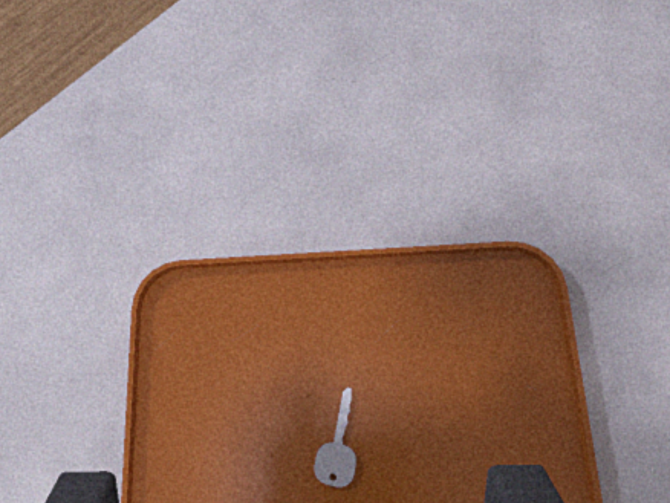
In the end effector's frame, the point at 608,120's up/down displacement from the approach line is 1.2 inches up.
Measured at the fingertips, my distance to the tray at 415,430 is 9.4 inches.
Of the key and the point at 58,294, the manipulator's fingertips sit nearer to the key.
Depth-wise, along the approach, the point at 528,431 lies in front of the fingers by 7.4 inches.
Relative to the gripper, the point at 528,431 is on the right.
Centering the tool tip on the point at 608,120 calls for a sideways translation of 7.7 inches right.
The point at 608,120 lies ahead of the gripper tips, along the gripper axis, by 11.6 inches.
